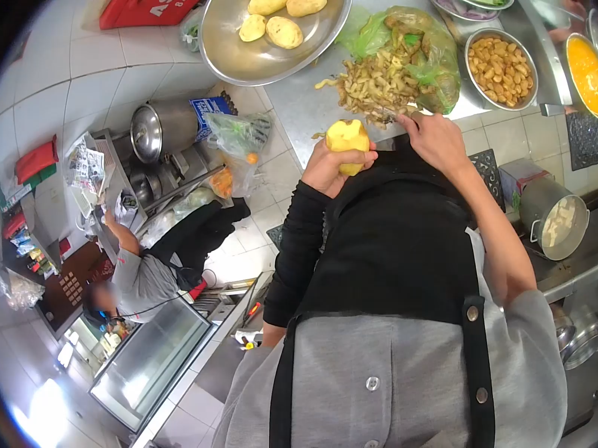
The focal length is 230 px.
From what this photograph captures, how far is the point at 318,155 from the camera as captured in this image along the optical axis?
1.154 feet

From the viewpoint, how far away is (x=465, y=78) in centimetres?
32.0

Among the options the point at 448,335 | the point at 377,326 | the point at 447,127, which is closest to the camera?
the point at 448,335

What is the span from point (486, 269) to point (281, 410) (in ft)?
1.312

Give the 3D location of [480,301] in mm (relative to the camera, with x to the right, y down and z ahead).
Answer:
(169, 74, 157)

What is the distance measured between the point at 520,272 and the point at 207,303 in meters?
2.817

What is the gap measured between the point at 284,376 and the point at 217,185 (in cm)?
176.6

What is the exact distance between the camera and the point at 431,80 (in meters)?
0.304

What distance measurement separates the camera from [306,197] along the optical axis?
35.8 cm

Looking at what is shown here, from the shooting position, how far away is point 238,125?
1.276 m

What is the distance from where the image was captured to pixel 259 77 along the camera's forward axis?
464mm

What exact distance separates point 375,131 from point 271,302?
413mm

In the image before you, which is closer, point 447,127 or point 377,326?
point 377,326

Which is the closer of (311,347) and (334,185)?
(311,347)

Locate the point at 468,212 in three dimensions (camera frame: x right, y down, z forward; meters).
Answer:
(0.301, -0.023, 0.330)

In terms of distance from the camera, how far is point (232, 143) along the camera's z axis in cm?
134.2

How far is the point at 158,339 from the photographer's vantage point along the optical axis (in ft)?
5.929

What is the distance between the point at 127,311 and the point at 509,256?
57.38 inches

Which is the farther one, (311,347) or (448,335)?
(311,347)

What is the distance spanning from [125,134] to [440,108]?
1.667 meters

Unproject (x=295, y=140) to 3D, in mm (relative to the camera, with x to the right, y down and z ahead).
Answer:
(-11, -207, 542)

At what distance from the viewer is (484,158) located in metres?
0.987

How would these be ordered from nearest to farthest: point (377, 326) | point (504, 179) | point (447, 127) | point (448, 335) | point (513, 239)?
point (448, 335) < point (377, 326) < point (513, 239) < point (447, 127) < point (504, 179)
